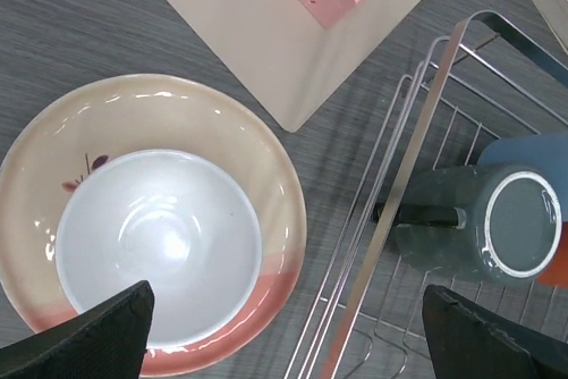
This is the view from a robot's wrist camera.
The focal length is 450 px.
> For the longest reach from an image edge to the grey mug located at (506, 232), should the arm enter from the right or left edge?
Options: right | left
left
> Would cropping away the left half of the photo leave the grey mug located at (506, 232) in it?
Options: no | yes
yes
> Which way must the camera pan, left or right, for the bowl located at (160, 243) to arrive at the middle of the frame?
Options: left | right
left
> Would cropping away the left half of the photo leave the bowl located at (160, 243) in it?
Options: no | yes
no
